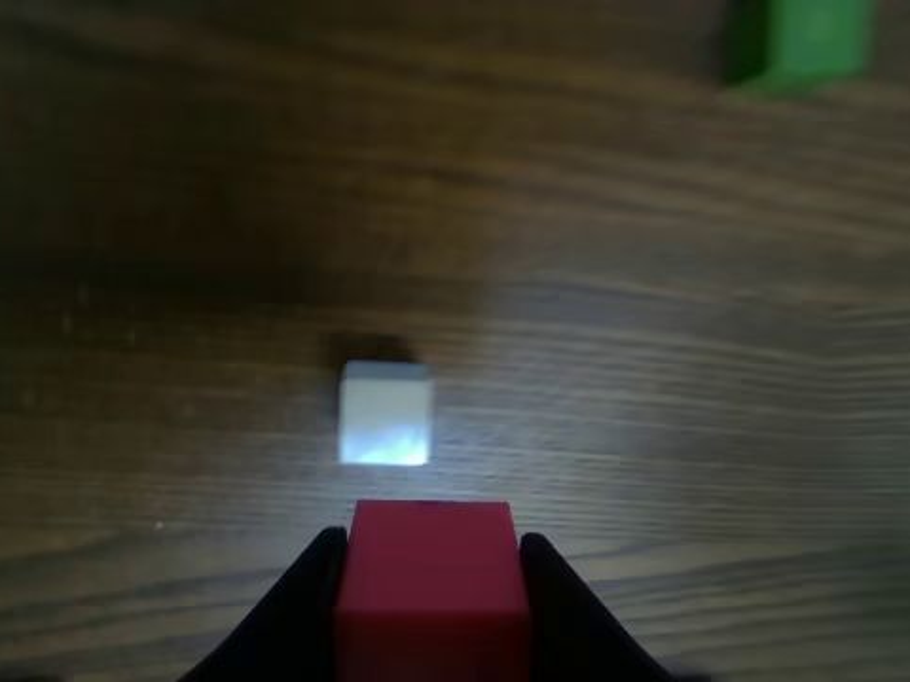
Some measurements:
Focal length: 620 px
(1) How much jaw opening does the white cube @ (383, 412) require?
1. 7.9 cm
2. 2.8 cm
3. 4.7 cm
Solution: 2
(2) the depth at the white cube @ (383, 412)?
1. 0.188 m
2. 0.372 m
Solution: 1
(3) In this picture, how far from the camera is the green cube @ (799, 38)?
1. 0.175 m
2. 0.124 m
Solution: 1
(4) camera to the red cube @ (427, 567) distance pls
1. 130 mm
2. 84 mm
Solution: 2
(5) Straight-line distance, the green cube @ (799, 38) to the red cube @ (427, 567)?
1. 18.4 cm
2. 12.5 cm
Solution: 1
